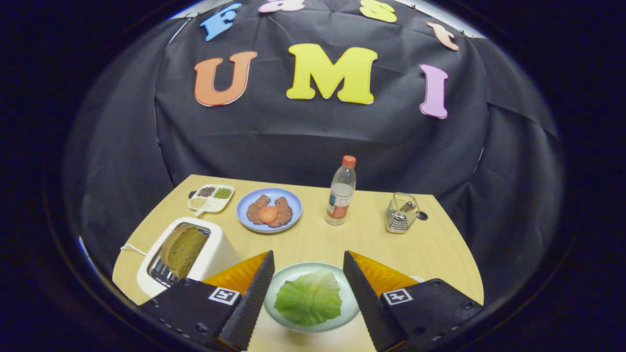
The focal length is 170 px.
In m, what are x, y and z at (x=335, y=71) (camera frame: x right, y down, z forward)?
(0.091, -0.484, 0.542)

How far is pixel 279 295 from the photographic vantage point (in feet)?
0.808

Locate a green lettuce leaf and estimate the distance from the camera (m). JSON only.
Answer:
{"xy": [308, 299], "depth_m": 0.243}

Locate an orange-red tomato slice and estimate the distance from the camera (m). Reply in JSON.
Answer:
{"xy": [268, 215], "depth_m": 0.464}

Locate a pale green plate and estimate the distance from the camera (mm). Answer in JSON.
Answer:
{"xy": [308, 268], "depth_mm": 320}

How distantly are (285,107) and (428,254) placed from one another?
31.25 inches

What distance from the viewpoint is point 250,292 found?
69mm

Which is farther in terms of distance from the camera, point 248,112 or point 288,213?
point 248,112

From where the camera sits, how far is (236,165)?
74.1 cm

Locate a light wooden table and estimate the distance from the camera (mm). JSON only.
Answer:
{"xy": [433, 252], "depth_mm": 358}

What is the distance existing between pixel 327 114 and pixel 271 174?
40.1cm

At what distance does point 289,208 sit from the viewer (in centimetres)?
51.2

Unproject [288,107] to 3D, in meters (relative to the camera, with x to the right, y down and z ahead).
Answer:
(-0.098, -0.325, 0.632)

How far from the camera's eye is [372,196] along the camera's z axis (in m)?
0.626

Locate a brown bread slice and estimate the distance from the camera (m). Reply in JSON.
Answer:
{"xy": [182, 249], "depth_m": 0.166}

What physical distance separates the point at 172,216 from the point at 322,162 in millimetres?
664

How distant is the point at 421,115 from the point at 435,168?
1.084ft

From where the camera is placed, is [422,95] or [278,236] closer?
[278,236]

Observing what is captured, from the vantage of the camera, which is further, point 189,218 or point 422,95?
point 422,95

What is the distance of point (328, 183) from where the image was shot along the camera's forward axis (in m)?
0.795

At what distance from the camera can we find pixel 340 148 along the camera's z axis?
2.328 ft

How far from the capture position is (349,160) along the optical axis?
388mm

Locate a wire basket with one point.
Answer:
(400, 214)
